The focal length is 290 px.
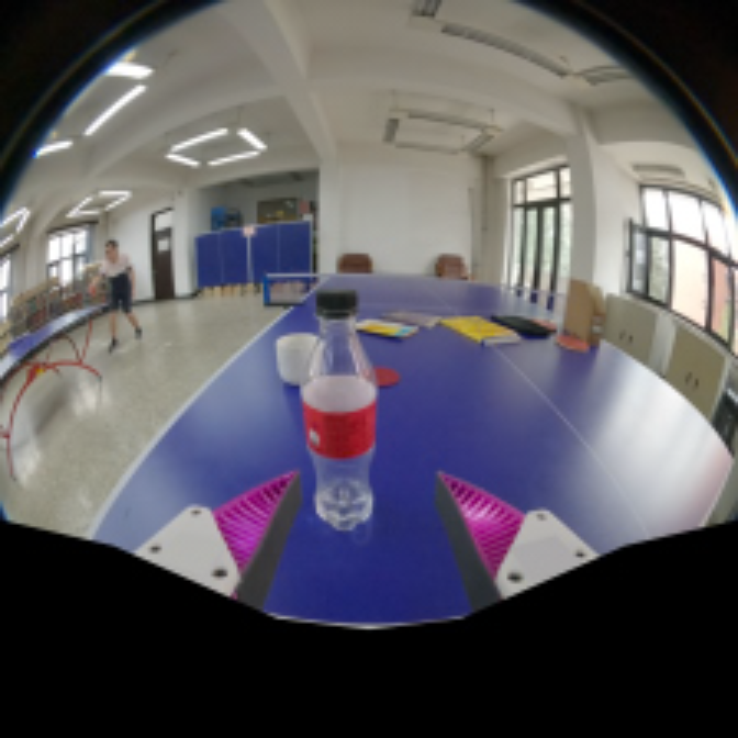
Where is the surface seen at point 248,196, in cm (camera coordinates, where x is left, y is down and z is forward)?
(378.1, -539.2, 725.4)

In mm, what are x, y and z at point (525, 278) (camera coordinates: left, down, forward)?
(-3139, -1807, 4993)

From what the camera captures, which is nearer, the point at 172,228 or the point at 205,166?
the point at 205,166

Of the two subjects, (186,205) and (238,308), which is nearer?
(238,308)

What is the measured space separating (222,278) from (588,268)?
7.346m

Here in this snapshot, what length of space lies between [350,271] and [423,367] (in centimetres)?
563.1

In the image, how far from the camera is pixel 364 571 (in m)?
0.229

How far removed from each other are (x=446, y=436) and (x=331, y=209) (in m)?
6.256

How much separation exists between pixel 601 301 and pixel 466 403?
98.0 centimetres

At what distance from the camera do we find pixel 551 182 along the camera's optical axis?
11.558 feet

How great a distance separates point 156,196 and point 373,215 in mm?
6654

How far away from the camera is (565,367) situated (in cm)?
72.0

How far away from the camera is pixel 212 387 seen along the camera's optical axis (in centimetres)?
57.0

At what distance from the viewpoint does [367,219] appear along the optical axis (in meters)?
5.873

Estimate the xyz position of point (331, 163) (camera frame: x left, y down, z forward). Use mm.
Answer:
(834, -4459, 5058)

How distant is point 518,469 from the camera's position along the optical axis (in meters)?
0.359

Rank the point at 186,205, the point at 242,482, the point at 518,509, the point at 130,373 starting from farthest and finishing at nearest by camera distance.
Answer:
the point at 186,205
the point at 130,373
the point at 242,482
the point at 518,509

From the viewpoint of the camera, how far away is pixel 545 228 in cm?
407.8

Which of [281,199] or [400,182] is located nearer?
[400,182]

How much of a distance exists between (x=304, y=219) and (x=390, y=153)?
2.549 m

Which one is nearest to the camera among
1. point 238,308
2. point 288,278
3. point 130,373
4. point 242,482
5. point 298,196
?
point 242,482

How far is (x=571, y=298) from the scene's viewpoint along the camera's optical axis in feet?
3.549

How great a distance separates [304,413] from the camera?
0.229 metres
